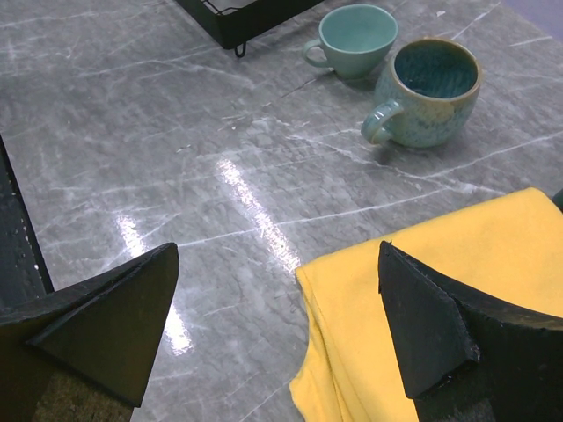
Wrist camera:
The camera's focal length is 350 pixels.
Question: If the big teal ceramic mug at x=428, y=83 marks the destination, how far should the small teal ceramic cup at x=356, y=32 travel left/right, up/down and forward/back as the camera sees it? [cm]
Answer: right by 8 cm, down by 8 cm, back by 4 cm

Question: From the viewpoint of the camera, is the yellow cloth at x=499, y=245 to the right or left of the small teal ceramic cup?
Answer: right

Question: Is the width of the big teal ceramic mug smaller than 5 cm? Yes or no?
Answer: no

